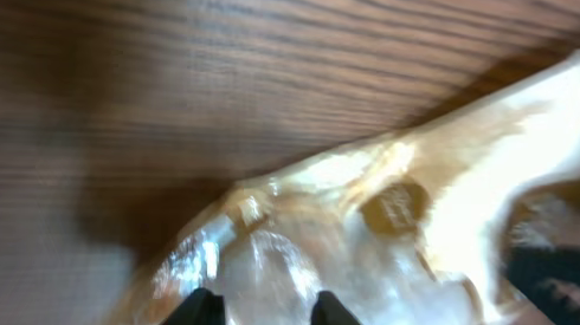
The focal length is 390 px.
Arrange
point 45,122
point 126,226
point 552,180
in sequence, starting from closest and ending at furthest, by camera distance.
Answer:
1. point 45,122
2. point 126,226
3. point 552,180

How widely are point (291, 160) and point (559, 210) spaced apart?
0.465 ft

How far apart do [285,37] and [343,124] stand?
0.040 m

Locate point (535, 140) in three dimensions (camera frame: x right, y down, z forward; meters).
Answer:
(0.103, -0.009, 0.169)

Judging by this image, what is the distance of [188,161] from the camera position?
0.131 meters

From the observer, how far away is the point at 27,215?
0.119m

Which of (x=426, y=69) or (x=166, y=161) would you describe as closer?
(x=166, y=161)

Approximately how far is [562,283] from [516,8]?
103 millimetres

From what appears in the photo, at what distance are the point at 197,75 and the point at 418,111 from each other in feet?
0.285

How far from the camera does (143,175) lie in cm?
12.7

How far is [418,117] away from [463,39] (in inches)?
1.27

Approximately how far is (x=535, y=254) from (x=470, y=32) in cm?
8.8

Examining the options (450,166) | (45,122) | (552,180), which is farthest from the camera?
(552,180)

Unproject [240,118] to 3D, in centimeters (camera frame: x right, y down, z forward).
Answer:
(-1.7, -1.5, 13.1)

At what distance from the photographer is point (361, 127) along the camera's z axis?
5.84 inches

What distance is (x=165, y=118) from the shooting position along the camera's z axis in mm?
122

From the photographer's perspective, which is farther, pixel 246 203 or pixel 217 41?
pixel 246 203

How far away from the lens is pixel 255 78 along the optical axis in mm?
127

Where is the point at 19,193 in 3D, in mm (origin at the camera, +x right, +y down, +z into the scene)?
(-86, 10, 115)

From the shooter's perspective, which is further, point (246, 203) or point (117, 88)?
point (246, 203)

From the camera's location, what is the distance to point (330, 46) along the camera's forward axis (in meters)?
0.132

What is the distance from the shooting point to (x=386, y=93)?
14.6 centimetres

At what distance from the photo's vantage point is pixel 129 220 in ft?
0.432
